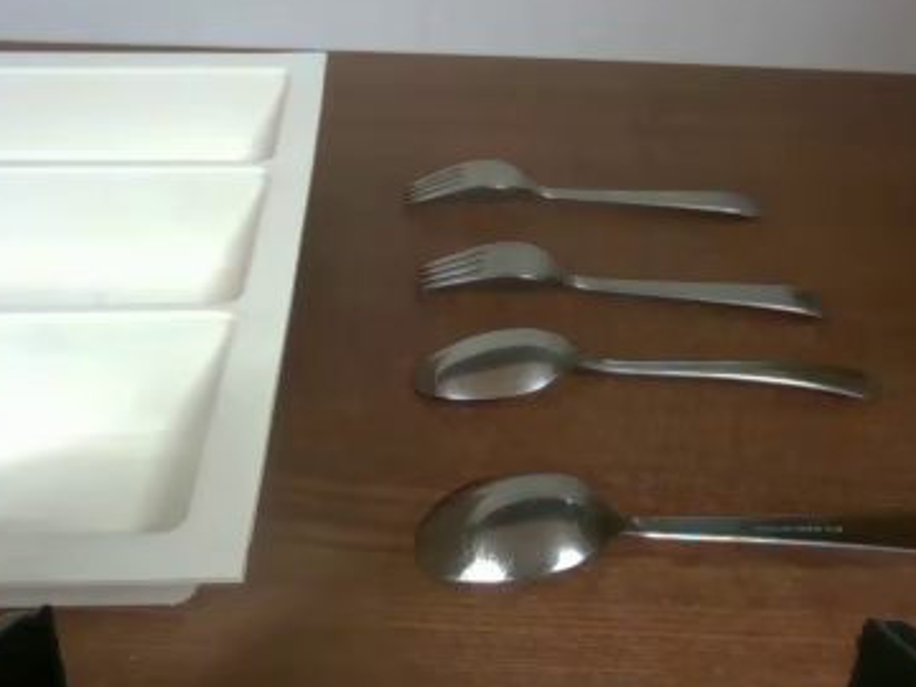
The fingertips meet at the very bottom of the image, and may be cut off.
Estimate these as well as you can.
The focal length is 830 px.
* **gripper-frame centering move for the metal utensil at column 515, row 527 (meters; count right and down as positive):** [0.021, 0.095]
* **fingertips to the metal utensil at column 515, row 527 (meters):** 0.183
